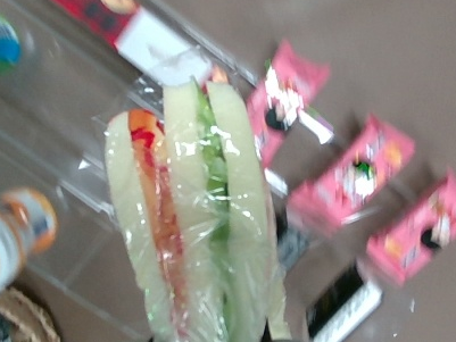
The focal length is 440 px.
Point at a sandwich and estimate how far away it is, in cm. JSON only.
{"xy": [195, 234], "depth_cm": 14.3}
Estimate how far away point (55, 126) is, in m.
0.481
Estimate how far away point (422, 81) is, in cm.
48.8
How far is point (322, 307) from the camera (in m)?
0.401
